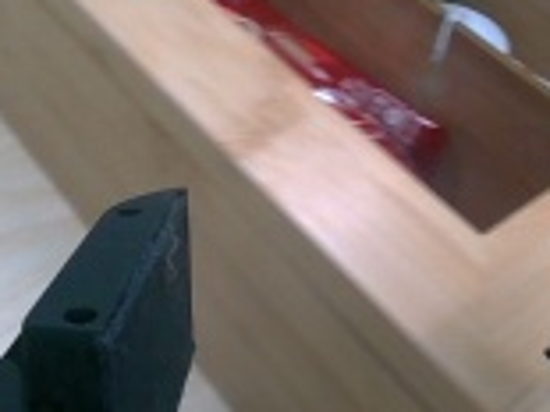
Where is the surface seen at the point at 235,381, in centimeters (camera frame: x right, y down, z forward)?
(-0.9, 4.2, 18.4)

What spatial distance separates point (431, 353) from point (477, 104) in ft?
0.308

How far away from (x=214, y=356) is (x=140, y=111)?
0.064m

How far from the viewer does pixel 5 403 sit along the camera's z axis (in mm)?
66

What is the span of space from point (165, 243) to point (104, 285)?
1.3 cm

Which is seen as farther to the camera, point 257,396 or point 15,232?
point 15,232

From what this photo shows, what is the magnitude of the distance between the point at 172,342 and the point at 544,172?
0.393 ft

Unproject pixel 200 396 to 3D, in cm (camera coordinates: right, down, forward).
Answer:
(-1.9, 4.9, 19.8)

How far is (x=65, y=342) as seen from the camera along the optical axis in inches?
2.80

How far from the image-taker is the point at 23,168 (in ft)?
0.799

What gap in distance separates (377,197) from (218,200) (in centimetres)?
3.2

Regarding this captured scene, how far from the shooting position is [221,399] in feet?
0.648

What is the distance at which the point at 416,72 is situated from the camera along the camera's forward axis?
0.662 feet

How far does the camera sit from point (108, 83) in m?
0.166

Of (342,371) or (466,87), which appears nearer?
(342,371)

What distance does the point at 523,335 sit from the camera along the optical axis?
0.381 feet

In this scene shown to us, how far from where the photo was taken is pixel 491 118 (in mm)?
188

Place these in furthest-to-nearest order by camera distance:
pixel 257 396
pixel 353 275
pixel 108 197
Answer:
1. pixel 108 197
2. pixel 257 396
3. pixel 353 275

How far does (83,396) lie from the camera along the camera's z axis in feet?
0.236

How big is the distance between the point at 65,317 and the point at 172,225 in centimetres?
2.3

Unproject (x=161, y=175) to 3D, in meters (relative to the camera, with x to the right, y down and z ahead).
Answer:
(-0.024, -0.006, 0.165)

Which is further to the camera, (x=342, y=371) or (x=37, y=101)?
(x=37, y=101)

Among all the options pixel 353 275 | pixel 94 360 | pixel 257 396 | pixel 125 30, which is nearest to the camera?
pixel 94 360
